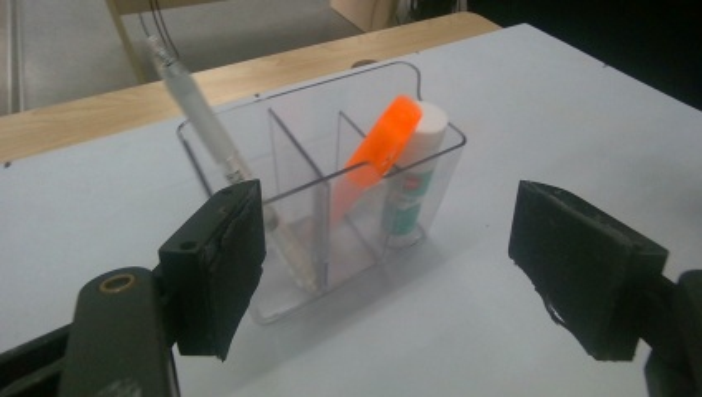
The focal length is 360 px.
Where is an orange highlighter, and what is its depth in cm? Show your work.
Position in the image: (376, 154)
Edge pixels: (332, 216), (415, 101)
Size in pixels = sqrt((415 - 332)^2 + (216 - 101)^2) = 142 px
Real size: about 6.2 cm
Depth = focal length * real size / size in pixels = 360 * 6.2 / 142 = 15.7 cm
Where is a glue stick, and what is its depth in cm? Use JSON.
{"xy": [411, 181], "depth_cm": 18.1}
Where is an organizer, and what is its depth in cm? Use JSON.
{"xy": [318, 113], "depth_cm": 19.6}
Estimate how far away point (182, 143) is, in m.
0.147
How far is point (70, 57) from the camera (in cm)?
164.1
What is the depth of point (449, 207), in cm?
26.8
